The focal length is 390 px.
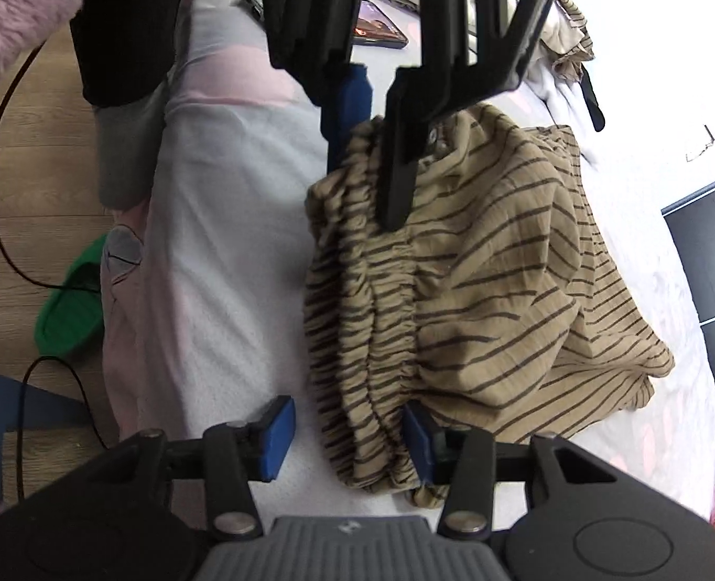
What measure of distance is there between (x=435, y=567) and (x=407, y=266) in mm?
129

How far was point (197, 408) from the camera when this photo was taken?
0.136 metres

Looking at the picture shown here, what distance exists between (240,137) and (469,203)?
4.75 inches

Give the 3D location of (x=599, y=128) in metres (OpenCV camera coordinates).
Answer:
(0.481, -0.332, 0.626)

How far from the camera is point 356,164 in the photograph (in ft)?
0.448

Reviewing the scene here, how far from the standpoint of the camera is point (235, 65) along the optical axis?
0.682 feet

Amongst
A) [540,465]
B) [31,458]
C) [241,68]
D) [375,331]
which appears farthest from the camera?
[31,458]

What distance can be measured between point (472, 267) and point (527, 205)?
0.039 m

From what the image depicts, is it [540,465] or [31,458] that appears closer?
[540,465]

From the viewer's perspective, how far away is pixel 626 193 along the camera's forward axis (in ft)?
2.426

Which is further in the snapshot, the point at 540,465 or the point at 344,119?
the point at 344,119

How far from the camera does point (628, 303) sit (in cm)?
34.1

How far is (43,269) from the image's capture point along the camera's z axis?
50.1 centimetres

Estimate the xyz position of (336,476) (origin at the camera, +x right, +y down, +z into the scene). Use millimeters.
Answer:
(-9, 77, 151)

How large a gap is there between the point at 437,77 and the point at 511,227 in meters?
0.083

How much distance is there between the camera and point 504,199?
0.536 ft

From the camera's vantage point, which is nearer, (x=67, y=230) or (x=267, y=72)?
(x=267, y=72)

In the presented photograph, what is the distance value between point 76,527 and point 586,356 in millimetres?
273

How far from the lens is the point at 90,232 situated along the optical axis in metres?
0.576

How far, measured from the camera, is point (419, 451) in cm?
10.1

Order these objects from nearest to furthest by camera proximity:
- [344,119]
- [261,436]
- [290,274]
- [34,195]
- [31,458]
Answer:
[261,436] < [344,119] < [290,274] < [31,458] < [34,195]

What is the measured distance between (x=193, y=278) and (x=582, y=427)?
270mm

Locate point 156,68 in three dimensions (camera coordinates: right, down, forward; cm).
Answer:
(-12.9, -14.8, 20.2)
